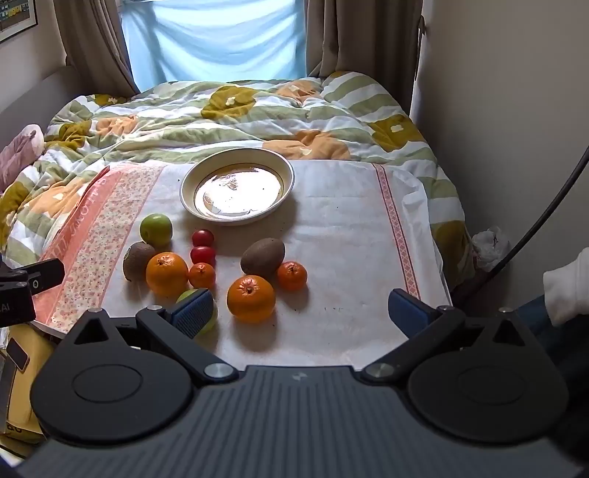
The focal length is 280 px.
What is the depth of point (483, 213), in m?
0.842
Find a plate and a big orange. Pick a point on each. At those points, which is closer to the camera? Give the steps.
Plate: at (191, 184), depth ~ 47.6 cm
Big orange: at (251, 298), depth ~ 30.4 cm
Comparison: 30.4 < 47.6
Answer: big orange
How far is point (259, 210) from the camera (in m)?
0.447
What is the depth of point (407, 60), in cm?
120.2
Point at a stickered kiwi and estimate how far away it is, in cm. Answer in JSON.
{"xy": [138, 260], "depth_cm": 34.2}
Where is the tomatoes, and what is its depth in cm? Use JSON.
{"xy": [203, 238], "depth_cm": 38.9}
